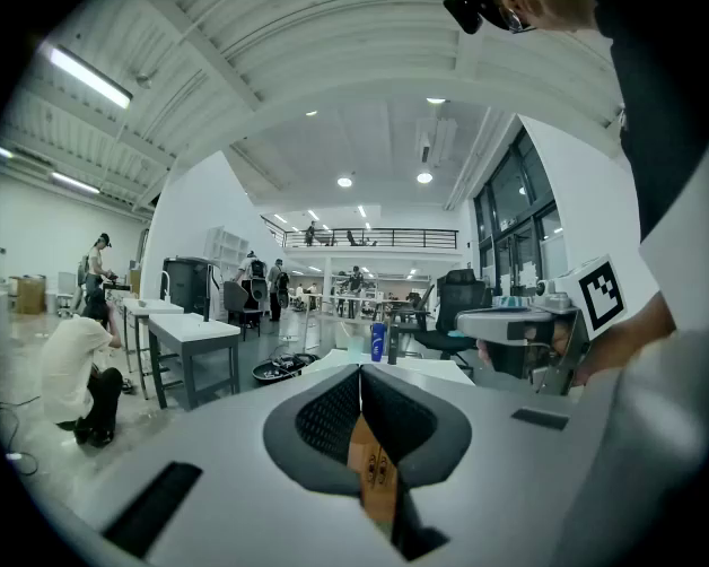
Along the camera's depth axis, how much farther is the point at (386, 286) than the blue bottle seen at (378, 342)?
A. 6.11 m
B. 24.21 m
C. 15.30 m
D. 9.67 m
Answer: A
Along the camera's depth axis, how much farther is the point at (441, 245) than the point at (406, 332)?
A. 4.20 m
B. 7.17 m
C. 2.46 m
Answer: A
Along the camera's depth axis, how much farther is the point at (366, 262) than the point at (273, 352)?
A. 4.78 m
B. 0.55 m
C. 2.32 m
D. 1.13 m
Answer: A
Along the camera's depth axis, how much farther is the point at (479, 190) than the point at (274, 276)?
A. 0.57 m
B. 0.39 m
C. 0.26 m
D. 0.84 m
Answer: A
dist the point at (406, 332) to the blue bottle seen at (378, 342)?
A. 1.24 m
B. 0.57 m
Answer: A
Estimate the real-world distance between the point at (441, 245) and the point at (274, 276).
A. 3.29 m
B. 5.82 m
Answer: B
